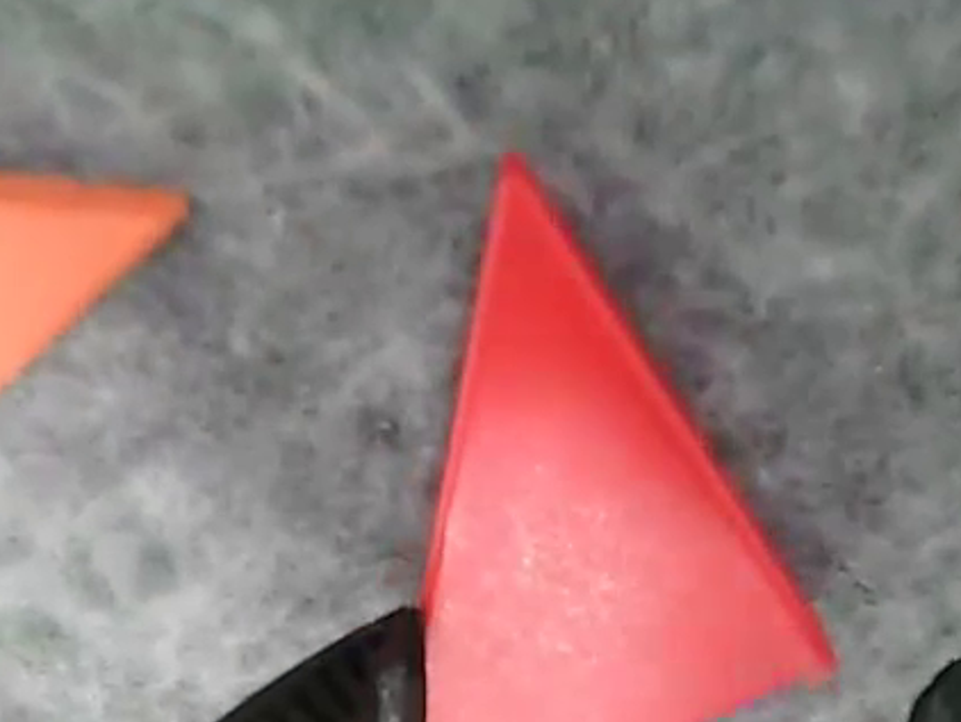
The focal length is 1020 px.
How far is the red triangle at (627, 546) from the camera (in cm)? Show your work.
Real size ~ 4.1 cm
Edges: (438, 511), (788, 577)
Apparent size = sqrt((788 - 438)**2 + (577 - 511)**2) = 356 px
Depth = focal length * real size / apparent size = 1020 * 4.1 / 356 = 11.7 cm
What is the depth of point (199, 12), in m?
0.097
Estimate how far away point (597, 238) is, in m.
0.107
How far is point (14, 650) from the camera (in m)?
0.133
